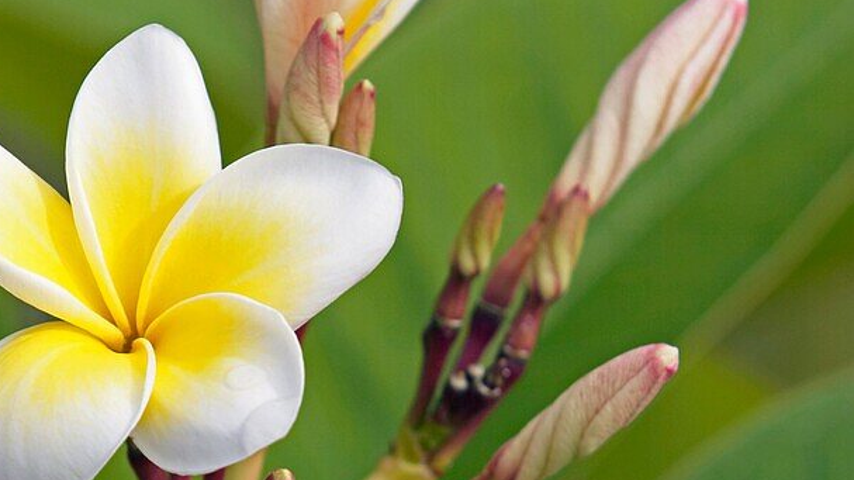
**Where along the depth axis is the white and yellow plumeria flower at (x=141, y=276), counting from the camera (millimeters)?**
313 millimeters.

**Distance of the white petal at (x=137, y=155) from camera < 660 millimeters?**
yep

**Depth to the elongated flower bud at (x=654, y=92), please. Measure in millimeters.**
343 millimeters, roughly.

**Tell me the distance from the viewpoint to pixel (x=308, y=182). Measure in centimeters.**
It's roughly 30 centimeters from the lens.

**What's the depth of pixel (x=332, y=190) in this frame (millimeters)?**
The camera is 299 millimeters from pixel (x=332, y=190).

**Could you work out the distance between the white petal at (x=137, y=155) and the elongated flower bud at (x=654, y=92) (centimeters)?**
Just about 8 centimeters.

